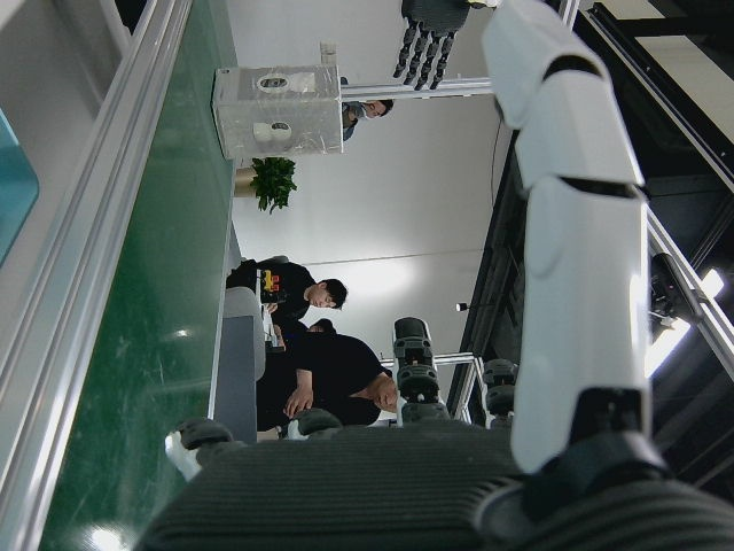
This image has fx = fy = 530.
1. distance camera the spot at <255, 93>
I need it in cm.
75.8 centimetres
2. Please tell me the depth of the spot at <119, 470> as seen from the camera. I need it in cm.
31.5 centimetres
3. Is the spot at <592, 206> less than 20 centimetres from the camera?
yes
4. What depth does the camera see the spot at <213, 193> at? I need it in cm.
68.4 centimetres
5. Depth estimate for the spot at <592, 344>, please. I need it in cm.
9.0 centimetres
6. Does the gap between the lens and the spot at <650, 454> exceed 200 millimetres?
no
